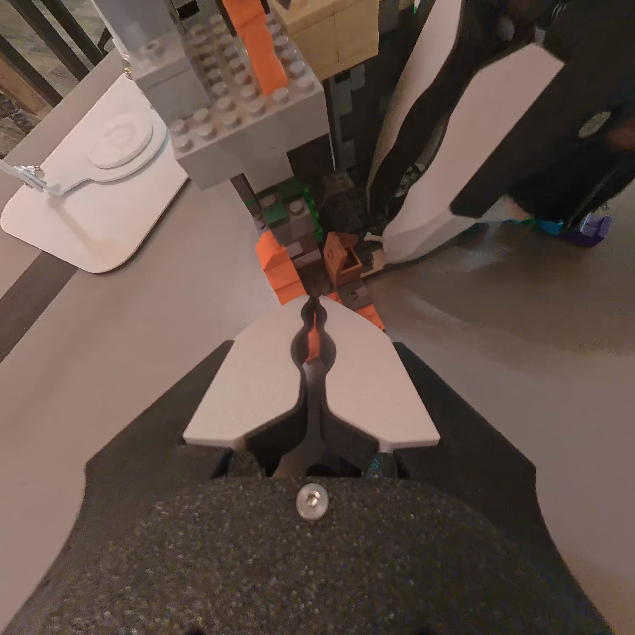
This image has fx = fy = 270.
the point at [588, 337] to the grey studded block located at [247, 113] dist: 17.5 cm
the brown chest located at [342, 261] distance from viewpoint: 13.2 cm
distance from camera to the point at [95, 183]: 23.2 cm
